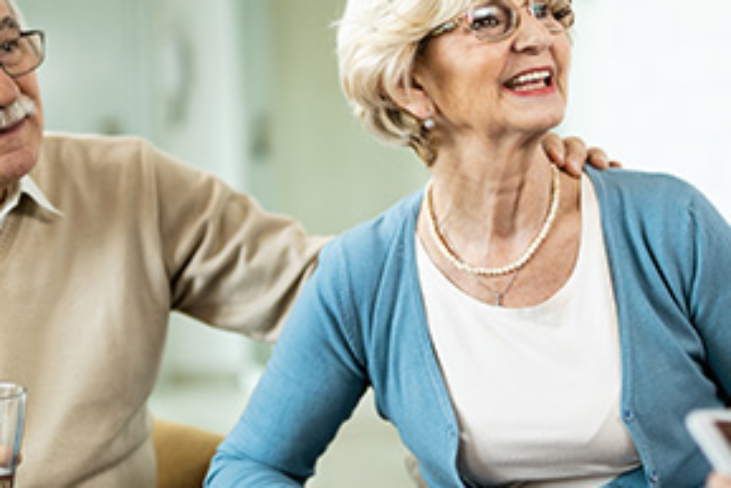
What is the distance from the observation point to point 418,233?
196 centimetres

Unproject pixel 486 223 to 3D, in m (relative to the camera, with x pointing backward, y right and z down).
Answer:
(-1.91, 0.15, -0.02)

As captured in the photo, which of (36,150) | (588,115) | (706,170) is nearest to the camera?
(36,150)

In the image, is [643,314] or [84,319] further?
[84,319]

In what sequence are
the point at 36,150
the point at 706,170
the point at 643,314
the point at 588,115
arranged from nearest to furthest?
1. the point at 643,314
2. the point at 36,150
3. the point at 706,170
4. the point at 588,115

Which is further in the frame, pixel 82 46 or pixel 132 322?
pixel 82 46

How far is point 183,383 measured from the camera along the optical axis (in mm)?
7149

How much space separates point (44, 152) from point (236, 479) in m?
0.62

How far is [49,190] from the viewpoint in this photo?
2.25 meters

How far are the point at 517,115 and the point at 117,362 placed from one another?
0.69 metres

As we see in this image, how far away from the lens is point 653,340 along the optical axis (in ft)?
5.90

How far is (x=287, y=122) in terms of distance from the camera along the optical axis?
6281 millimetres

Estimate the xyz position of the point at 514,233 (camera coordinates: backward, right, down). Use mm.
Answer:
(-1907, 181, -12)

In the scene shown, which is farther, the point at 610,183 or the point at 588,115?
the point at 588,115

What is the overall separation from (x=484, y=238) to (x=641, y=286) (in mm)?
207

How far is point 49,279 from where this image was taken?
2182 millimetres

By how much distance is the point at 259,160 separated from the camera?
6456mm

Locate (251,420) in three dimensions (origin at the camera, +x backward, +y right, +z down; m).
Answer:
(-1.98, -0.14, 0.22)

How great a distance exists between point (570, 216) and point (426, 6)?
1.01ft

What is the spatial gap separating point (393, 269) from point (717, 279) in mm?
392

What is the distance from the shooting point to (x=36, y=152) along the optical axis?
2127 millimetres

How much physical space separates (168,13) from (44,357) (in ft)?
16.5

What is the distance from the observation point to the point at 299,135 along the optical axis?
20.6 ft
